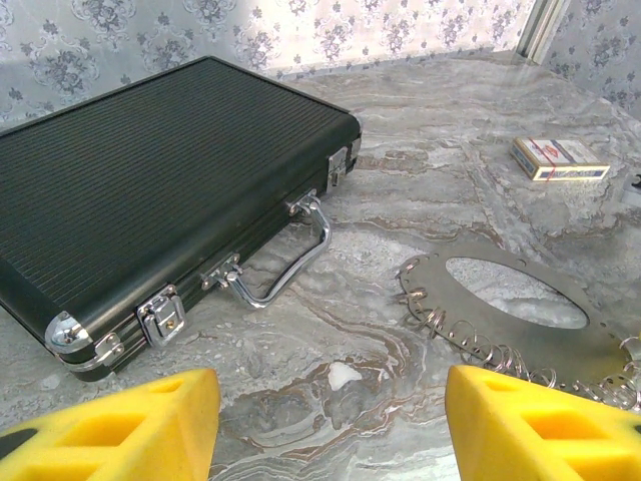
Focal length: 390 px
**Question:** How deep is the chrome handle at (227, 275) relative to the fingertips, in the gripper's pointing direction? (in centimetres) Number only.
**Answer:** 16.1

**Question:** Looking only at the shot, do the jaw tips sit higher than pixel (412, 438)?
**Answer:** yes

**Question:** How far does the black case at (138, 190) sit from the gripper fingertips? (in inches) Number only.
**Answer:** 9.0

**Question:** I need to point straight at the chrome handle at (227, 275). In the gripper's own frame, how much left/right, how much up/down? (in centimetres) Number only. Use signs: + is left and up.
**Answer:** (6.9, -6.4)

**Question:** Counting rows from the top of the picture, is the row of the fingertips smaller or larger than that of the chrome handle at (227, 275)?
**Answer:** larger

